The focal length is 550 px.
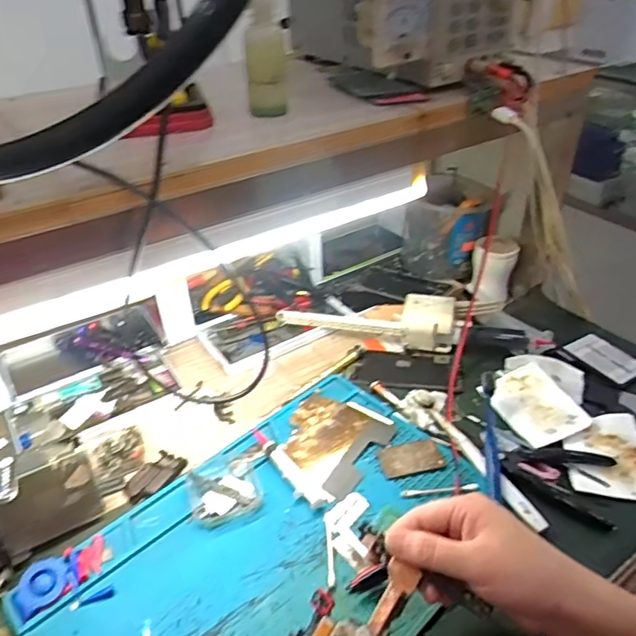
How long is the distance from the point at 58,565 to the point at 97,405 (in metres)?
0.206

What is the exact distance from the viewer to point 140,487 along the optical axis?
1.745ft

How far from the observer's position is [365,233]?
989 millimetres

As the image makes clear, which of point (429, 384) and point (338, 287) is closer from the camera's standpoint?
point (429, 384)

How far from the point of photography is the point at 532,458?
0.531m

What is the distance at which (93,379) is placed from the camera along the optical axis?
0.659m

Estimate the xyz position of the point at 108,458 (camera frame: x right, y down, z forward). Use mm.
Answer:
(-208, 139, 552)

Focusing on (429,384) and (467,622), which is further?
(429,384)

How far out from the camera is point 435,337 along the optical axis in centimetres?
66.6

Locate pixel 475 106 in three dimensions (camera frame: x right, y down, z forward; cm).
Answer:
(15.1, -20.2, 53.0)

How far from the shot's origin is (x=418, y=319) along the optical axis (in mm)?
666

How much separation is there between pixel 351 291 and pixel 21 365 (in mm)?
439

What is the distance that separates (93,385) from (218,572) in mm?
295

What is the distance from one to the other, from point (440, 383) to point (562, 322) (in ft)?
0.767

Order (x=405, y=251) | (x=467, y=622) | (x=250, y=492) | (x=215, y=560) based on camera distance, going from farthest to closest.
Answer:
(x=405, y=251)
(x=250, y=492)
(x=215, y=560)
(x=467, y=622)

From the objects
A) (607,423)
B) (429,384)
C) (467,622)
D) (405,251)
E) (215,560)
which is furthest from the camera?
(405,251)

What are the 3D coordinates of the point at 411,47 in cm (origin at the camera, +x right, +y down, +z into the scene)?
(8.4, -24.3, 49.8)

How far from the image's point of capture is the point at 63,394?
0.642 meters

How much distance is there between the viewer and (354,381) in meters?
0.646

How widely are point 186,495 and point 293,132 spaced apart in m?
0.341

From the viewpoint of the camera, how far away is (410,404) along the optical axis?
597 millimetres

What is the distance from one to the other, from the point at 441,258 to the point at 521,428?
11.68 inches
